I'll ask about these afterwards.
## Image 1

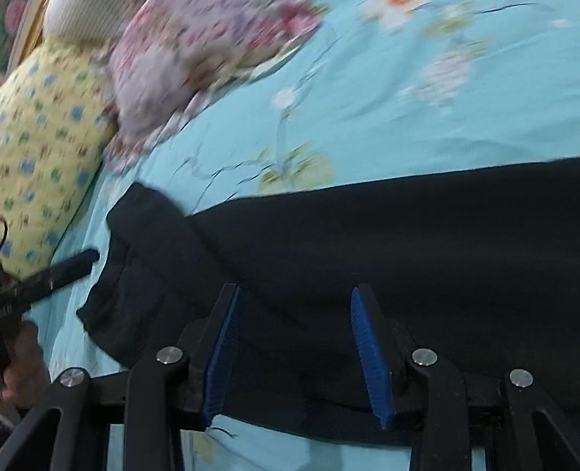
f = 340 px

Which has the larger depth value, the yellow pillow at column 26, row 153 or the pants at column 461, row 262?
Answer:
yellow pillow
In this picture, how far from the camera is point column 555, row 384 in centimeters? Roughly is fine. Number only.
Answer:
10
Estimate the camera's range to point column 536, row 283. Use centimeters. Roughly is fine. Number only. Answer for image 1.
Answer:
12
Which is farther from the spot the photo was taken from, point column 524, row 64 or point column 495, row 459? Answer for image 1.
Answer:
point column 524, row 64
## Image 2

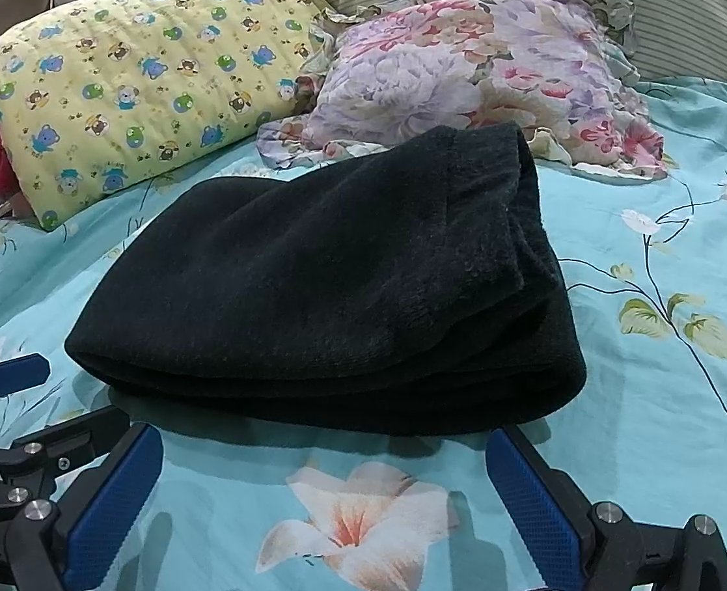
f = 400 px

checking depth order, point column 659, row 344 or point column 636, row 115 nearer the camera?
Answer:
point column 659, row 344
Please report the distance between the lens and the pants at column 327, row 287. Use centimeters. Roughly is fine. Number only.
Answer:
15
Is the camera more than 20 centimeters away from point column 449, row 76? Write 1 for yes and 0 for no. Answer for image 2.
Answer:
1
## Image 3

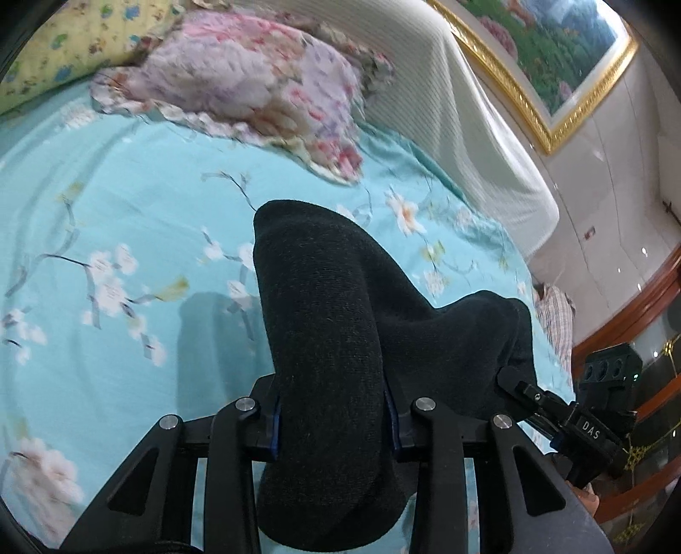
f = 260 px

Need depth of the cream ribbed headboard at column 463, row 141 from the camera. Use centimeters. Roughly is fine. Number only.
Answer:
53
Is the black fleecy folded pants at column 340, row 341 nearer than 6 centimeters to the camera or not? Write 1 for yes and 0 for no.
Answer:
0
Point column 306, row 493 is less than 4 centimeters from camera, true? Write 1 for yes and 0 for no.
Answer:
0
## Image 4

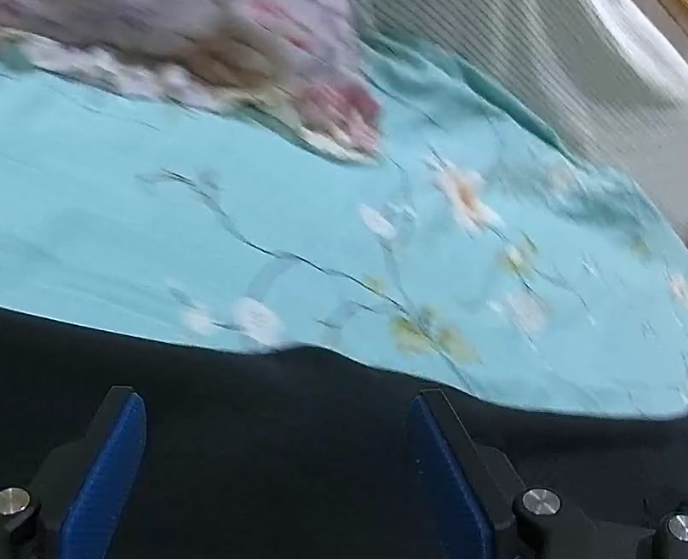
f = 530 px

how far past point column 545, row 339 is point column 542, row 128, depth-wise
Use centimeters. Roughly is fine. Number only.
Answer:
25
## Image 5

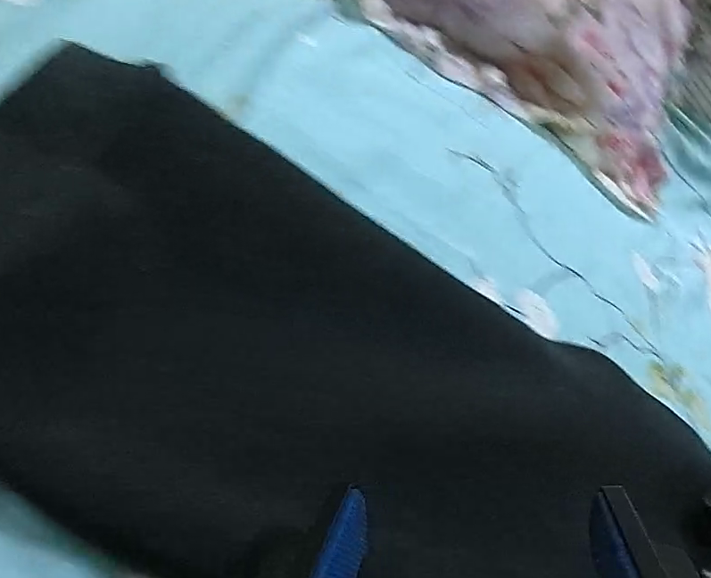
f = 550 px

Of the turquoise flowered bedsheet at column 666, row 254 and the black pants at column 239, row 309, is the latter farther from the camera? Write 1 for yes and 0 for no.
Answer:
0
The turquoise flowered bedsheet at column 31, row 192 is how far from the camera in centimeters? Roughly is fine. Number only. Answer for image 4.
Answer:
25
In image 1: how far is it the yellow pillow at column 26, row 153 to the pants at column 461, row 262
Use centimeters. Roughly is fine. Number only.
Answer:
72
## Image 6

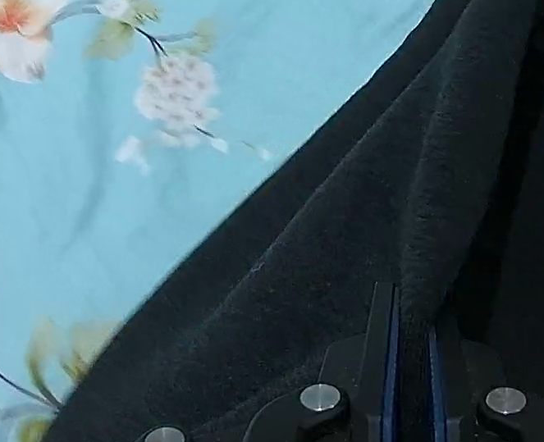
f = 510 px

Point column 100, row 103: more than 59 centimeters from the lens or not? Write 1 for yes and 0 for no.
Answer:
0
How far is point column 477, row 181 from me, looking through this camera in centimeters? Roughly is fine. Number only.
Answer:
13
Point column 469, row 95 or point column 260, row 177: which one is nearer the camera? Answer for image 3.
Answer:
point column 260, row 177
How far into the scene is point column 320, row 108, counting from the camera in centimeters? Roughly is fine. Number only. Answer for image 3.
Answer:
35
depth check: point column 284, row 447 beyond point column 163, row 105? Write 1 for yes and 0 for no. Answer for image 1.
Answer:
0
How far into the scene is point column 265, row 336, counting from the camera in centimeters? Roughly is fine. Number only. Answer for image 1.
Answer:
21
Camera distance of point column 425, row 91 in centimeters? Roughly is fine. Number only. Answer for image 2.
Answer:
38
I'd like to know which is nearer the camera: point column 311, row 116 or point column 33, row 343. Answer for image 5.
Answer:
point column 33, row 343
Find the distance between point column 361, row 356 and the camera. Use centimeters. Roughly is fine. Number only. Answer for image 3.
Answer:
10
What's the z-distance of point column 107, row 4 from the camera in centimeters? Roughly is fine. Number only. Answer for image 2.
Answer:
37
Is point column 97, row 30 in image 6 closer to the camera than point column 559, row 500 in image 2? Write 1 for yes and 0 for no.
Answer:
0
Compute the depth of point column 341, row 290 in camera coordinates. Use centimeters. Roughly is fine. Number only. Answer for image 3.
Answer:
12
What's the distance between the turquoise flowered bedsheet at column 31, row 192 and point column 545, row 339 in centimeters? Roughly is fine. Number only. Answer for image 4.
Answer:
43
